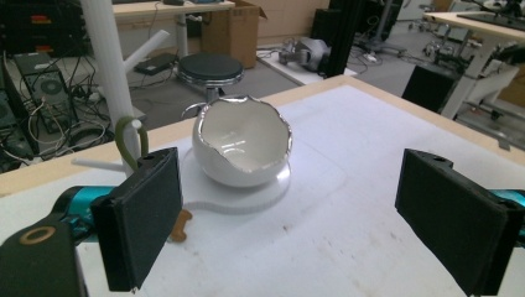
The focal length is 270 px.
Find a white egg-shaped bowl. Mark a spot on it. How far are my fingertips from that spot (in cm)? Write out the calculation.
Where the fingertips would meet: pixel (285, 166), depth ≈ 11.4 cm
White egg-shaped bowl: pixel (242, 145), depth ≈ 40.6 cm
Ahead = object depth - fingertip depth = 40.6 - 11.4 = 29.2 cm
Right of the fingertips ≈ -4.1 cm
Down from the fingertips ≈ -1.2 cm
Total distance = √(ahead² + right² + down²) = √(29.2² + (-4.1)² + (-1.2)²) = 29.5 cm
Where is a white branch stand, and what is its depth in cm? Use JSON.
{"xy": [110, 74], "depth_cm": 22.1}
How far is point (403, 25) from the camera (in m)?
4.567
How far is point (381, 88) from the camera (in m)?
2.577
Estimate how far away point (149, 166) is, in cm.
7.8
